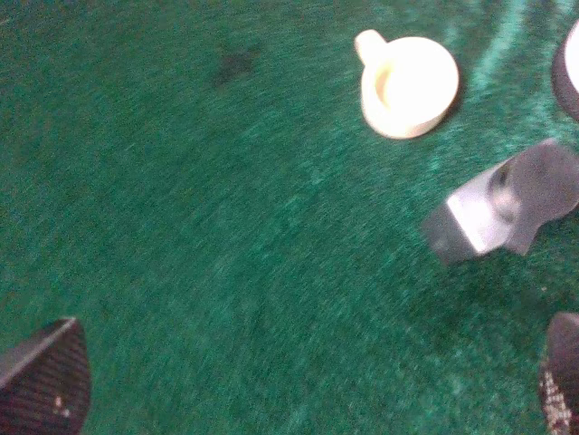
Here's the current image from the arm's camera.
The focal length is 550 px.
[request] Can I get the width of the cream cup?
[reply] About 6.3 cm.
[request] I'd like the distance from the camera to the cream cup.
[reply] About 37.6 cm.
